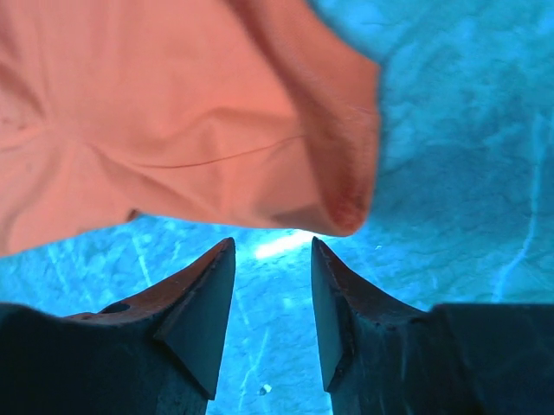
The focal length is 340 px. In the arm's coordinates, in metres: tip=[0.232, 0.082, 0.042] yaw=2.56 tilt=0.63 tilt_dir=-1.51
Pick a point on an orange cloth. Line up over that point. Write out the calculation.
Orange cloth: pixel (220, 111)
Going straight down, the gripper lands at: (283, 236)
Offset right in the image: about -0.033 m
Offset up in the image: about 0.055 m
Image right, in the arm's axes = (cos(yaw), sin(yaw)) = (cos(2.56), sin(2.56)) = (-0.836, 0.549)
Image up, in the arm's axes = (-sin(yaw), cos(yaw)) = (-0.549, -0.836)
Move = offset right * image right + offset up * image up = -0.033 * (-0.836, 0.549) + 0.055 * (-0.549, -0.836) = (-0.003, -0.064) m
New position = tip + move = (0.232, 0.082) + (-0.003, -0.064) = (0.229, 0.018) m
Distance to move = sqrt((-0.003)^2 + (-0.064)^2) = 0.064 m
Lined up to begin with (within 0.02 m)? 0.064 >= 0.02, so no
